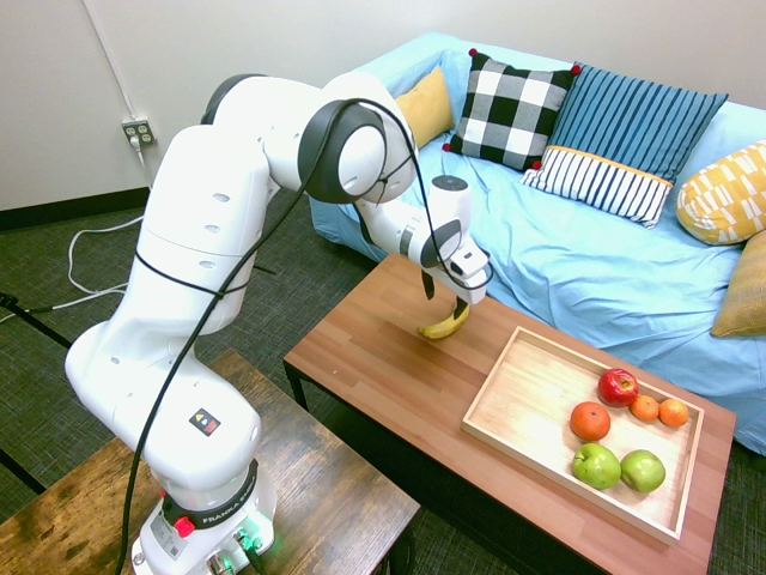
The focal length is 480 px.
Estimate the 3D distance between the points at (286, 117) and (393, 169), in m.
0.122
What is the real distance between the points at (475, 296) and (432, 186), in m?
0.250
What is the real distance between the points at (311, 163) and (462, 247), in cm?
53.8
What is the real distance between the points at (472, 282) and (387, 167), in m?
0.510
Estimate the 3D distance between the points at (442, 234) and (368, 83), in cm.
33.2
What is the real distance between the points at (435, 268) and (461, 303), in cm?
9.5
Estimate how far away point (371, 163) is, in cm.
47.8
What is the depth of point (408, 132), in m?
0.611
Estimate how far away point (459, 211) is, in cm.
88.8
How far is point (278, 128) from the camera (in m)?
0.494
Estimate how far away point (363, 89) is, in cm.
57.1
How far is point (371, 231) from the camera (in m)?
0.903
